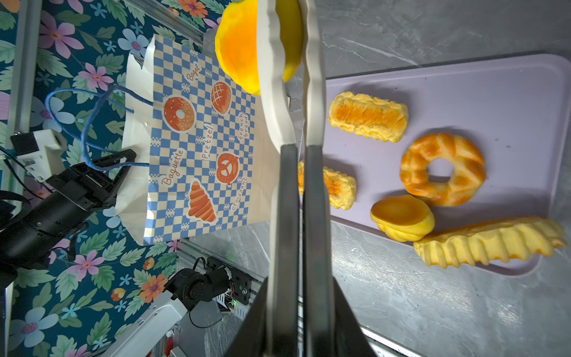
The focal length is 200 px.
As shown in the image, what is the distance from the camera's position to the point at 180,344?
709 millimetres

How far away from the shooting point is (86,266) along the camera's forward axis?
0.577m

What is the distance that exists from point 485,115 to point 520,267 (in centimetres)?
19.4

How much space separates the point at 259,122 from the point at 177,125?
0.163m

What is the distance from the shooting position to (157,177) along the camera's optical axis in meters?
0.274

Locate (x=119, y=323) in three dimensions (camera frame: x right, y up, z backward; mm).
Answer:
(-577, -451, -641)

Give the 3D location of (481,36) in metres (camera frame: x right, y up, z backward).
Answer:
(0.267, 0.188, -0.293)

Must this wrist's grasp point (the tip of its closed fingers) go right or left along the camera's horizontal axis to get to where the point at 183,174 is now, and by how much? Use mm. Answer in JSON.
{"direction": "left", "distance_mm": 174}

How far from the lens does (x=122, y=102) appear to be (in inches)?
24.84

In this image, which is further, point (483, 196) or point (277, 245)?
point (483, 196)

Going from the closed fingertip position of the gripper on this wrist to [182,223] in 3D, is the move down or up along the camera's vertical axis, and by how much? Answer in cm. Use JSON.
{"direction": "down", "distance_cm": 2.4}

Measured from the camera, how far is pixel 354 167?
1.271 ft

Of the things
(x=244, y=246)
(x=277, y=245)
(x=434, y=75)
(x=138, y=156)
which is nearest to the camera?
(x=277, y=245)

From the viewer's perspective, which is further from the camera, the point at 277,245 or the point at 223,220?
the point at 223,220

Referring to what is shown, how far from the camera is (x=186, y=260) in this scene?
73.1 centimetres

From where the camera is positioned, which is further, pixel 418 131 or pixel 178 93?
pixel 418 131

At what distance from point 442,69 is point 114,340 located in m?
1.086

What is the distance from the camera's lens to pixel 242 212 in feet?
1.315

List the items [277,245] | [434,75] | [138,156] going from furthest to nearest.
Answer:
1. [138,156]
2. [434,75]
3. [277,245]

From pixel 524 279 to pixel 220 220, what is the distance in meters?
0.445

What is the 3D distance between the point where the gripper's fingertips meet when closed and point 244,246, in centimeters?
51.1

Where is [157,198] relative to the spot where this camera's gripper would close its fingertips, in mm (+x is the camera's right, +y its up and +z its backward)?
(-194, 17, -181)

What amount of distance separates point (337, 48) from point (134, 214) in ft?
1.605

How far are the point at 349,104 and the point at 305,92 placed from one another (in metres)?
0.278

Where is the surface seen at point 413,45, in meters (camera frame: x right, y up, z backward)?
(0.196, 0.204, -0.344)

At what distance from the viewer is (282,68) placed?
0.315 feet

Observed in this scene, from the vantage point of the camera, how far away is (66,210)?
29.8 cm
